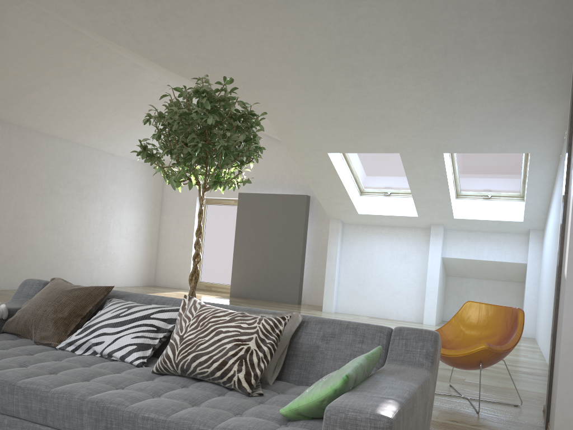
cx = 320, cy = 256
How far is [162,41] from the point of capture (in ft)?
18.7

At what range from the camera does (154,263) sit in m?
11.7

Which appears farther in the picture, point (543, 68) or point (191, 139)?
point (543, 68)

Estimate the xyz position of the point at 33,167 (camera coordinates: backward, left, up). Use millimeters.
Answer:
(-8657, 5003, 1543)

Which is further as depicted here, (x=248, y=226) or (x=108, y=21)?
(x=248, y=226)

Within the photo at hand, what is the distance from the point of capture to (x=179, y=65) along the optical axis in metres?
6.03

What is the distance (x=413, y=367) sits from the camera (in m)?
2.05

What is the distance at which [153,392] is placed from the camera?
1.88 m

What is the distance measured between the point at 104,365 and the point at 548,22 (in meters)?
4.50

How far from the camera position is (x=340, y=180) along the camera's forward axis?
7.77 metres

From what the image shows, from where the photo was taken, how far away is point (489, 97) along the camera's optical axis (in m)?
5.41

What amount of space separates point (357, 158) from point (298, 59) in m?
2.53

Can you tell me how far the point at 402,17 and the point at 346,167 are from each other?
3389 millimetres

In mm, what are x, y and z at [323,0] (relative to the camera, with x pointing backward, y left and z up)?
(-4701, -22, 2416)

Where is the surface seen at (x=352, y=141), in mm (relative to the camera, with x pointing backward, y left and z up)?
(-6740, -433, 1550)

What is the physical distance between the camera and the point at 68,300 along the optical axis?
2604 millimetres

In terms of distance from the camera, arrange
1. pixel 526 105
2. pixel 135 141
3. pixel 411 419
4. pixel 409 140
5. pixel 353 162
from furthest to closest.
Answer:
pixel 135 141 > pixel 353 162 > pixel 409 140 > pixel 526 105 > pixel 411 419

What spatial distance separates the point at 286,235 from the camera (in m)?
10.2

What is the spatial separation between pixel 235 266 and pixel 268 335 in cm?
875

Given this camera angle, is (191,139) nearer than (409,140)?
Yes

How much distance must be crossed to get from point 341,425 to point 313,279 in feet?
29.3

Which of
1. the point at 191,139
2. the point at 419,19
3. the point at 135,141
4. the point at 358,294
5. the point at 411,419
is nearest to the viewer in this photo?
the point at 411,419

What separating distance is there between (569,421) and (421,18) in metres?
3.68
